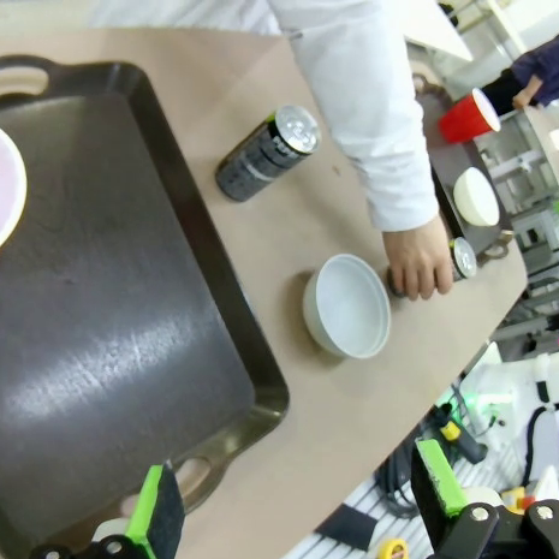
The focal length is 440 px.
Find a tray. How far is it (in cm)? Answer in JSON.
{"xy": [107, 355], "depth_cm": 32.7}
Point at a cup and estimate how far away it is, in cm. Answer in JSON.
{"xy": [473, 117], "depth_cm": 77.3}
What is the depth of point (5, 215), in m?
0.231
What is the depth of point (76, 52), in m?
0.372
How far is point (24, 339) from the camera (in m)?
0.289
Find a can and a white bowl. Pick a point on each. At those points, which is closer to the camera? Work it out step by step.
Can: at (286, 138), depth: about 35.7 cm
White bowl: at (348, 311), depth: about 49.8 cm
Depths: 35.7 < 49.8
Closer: can
